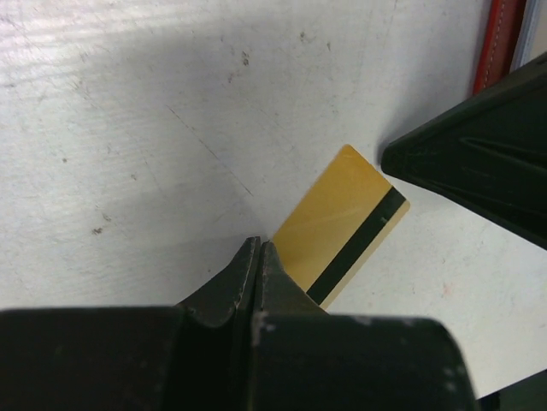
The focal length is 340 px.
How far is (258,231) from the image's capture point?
15.0cm

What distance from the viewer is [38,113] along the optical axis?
0.358 feet

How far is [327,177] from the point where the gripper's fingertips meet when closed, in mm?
43

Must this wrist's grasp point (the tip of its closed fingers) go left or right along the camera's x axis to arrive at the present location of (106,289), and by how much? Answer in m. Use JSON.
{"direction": "left", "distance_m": 0.064}

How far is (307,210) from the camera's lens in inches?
6.06

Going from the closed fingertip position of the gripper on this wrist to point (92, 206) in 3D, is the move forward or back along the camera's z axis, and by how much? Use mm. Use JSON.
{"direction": "back", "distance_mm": 25}

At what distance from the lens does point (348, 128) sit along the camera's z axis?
0.14 meters

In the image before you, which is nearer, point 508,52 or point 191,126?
point 191,126

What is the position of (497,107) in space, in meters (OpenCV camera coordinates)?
(0.074, -0.033, 0.109)

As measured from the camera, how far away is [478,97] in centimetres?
12.0

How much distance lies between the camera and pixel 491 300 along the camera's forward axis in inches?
8.85

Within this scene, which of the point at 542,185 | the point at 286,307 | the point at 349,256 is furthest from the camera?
the point at 349,256

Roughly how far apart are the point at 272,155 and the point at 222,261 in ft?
0.17

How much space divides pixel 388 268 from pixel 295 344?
16.5 cm

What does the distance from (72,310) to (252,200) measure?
0.366ft

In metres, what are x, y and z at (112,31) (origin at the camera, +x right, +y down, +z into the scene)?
(-0.051, -0.057, 0.107)

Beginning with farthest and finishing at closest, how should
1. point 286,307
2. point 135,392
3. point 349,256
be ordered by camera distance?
point 349,256, point 286,307, point 135,392

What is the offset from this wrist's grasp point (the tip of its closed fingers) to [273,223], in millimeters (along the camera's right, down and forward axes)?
(6, -11, 2)

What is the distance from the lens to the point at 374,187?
0.528 feet

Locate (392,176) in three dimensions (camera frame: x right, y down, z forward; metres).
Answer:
(0.058, -0.016, 0.162)

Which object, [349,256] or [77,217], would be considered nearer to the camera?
[77,217]

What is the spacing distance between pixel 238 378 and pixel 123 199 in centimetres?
9.0

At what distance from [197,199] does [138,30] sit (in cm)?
6.2

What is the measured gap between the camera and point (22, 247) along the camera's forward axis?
0.12 meters

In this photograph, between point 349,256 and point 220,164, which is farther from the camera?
point 349,256

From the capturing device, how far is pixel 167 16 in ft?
0.36

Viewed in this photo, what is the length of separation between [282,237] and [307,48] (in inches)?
3.14
